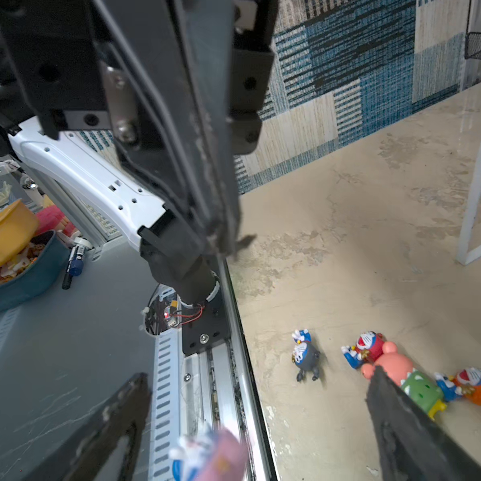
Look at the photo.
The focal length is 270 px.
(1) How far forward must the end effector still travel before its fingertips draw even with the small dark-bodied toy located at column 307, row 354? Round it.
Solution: The small dark-bodied toy located at column 307, row 354: 15 centimeters.
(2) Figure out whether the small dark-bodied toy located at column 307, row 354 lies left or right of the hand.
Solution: It's right for the small dark-bodied toy located at column 307, row 354.
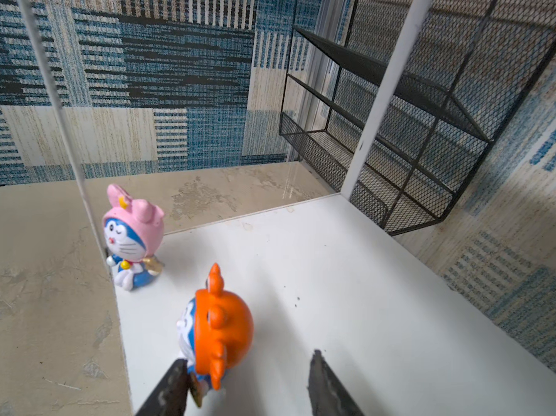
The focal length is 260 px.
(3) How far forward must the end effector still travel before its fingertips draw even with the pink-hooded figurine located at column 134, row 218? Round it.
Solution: The pink-hooded figurine located at column 134, row 218: 5 centimeters.
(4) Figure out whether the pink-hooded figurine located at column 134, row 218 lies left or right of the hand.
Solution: It's left for the pink-hooded figurine located at column 134, row 218.
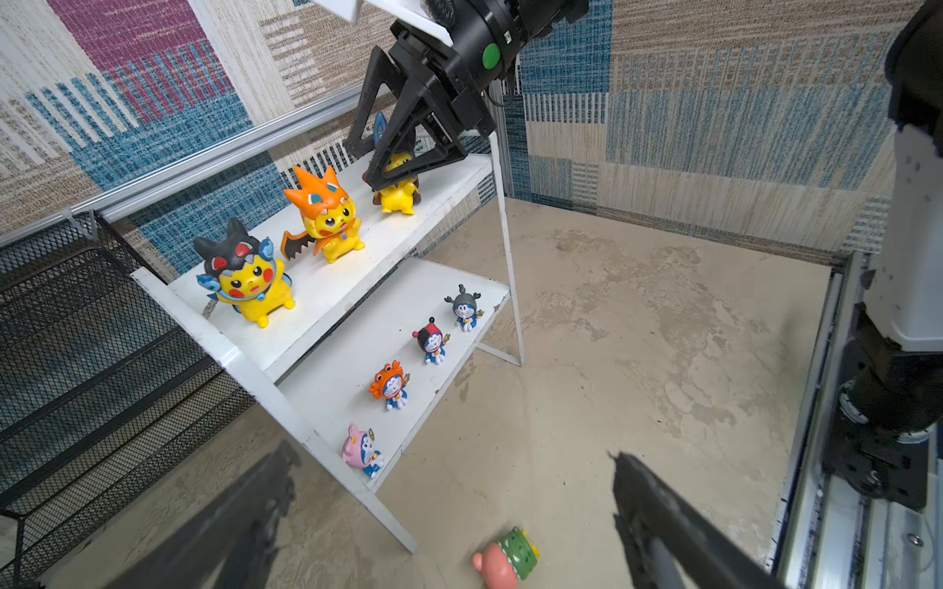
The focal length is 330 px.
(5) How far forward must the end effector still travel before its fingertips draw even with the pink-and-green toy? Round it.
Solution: The pink-and-green toy: 12 centimeters.
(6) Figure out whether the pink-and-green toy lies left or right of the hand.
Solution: It's right for the pink-and-green toy.
